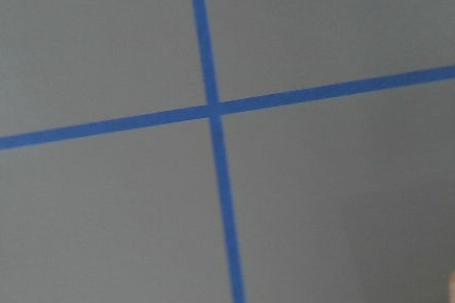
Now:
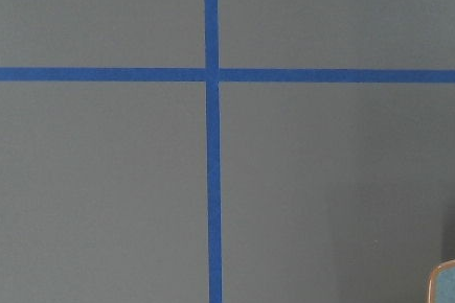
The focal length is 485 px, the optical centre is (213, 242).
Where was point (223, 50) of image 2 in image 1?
[220, 85]
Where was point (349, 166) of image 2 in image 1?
[359, 177]
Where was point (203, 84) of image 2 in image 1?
[206, 120]
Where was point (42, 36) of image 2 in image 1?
[51, 99]
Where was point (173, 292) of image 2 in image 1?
out of view
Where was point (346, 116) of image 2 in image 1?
[350, 129]
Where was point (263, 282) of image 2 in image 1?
[288, 302]
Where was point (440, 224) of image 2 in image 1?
out of view
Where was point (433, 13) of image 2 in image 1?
[425, 13]
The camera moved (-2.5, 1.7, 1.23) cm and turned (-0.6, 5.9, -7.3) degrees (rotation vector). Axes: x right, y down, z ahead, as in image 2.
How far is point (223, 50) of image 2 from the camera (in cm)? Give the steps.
Match in image 1: (220, 85)
Lens distortion: small
Without the rotation = (220, 85) rotated by (0.6, -5.9, 7.3) degrees = (190, 78)
Parallax in x = 190 - 223 = -33 px
Pixels from centre = 190 - 213 = -23 px
Depth = (focal length · move right - pixels from centre · move ahead) / parallax = (485 · (-2.5) - (-23) · 1.23) / (-33) = (-1212.5 - (-28.29)) / (-33) = -1184.21 / (-33) = 35.9 cm
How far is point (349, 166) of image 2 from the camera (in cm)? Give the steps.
Match in image 1: (359, 177)
Lens distortion: small
Without the rotation = (359, 177) rotated by (0.6, -5.9, 7.3) degrees = (313, 189)
Parallax in x = 313 - 349 = -36 px
Pixels from centre = 313 - 213 = 100 px
Depth = (focal length · move right - pixels from centre · move ahead) / parallax = (485 · (-2.5) - 100 · 1.23) / (-36) = (-1212.5 - 123) / (-36) = -1335.5 / (-36) = 37.1 cm
